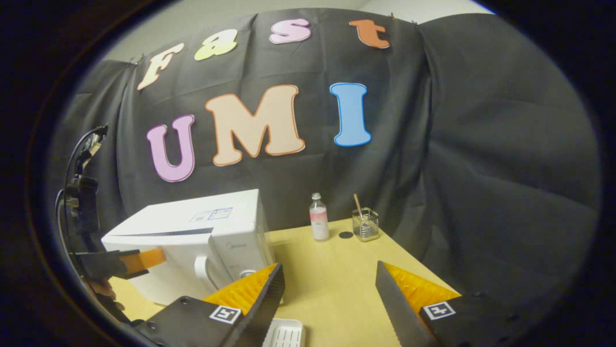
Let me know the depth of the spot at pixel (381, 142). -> 70.2 centimeters
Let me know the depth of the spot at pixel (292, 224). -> 73.9 centimeters
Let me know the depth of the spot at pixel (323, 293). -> 35.6 centimeters
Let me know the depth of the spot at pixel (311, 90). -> 63.6 centimeters
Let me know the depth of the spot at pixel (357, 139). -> 69.6 centimeters
